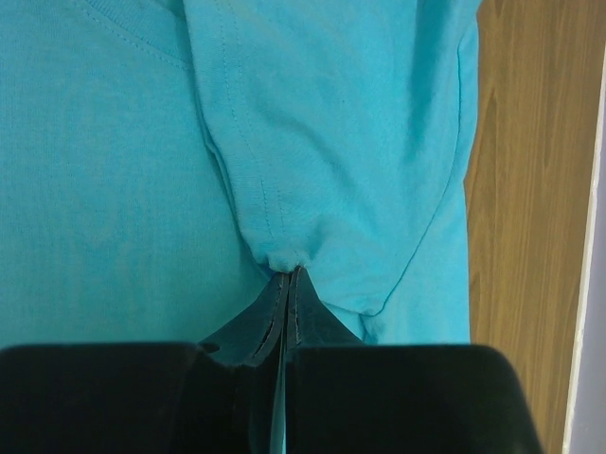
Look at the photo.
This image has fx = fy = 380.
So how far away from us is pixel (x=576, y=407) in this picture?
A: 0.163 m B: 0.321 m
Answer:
B
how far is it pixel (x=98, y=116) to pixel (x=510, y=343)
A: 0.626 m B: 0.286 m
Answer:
B
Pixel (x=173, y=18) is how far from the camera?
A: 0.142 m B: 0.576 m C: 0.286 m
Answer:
A
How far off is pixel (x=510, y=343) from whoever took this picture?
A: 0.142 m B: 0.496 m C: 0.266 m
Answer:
C
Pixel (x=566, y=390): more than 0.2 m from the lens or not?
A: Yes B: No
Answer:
A
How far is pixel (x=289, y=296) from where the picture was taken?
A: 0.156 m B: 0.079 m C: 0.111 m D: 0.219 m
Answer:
C
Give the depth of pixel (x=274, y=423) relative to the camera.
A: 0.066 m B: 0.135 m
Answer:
A
